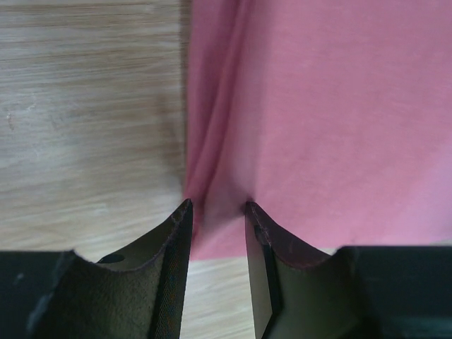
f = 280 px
Looking at the gripper, is the cloth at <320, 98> off to its left or its right?
Right
How much does the wrist need to advance for the fingertips to be even with the cloth?
4.1 cm
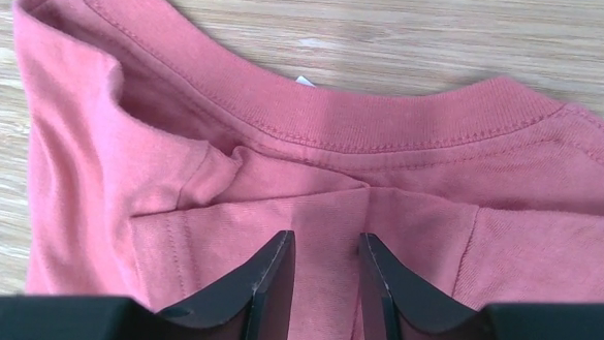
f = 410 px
Looking at the gripper, is the cloth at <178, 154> off to its left or its right?
Left
How much does the wrist need to advance for the fingertips to be even with the cloth?
2.2 cm
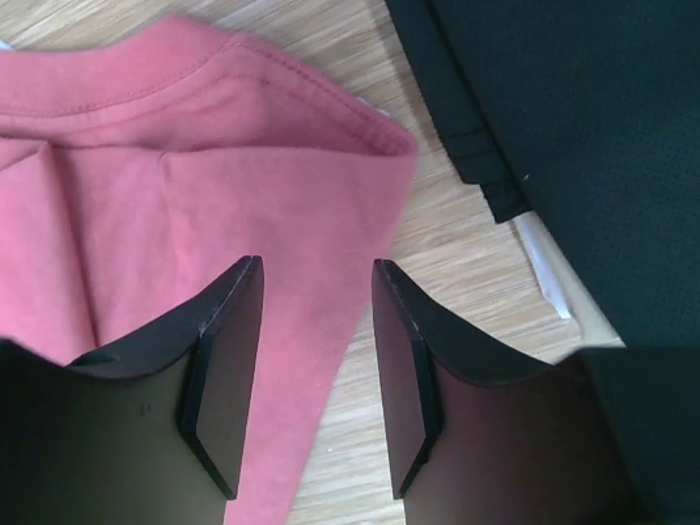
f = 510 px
Looking at the gripper, is the cloth at <84, 185> off to its left or its right?
Left
How much does the wrist need to advance for the fingertips to be even with the cloth at <84, 185>?
4.4 cm
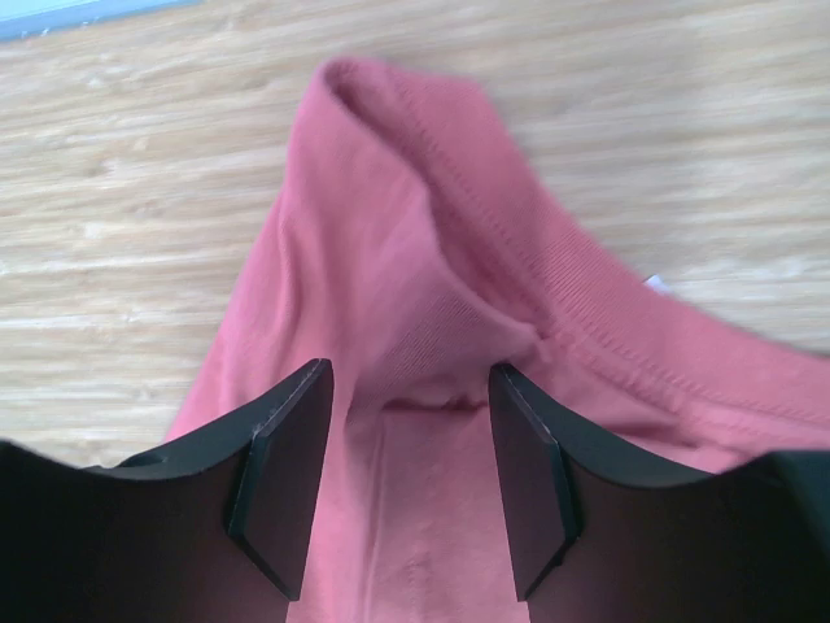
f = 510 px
How much does the wrist need to advance for the fingertips to be even with the cloth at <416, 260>?
2.1 cm
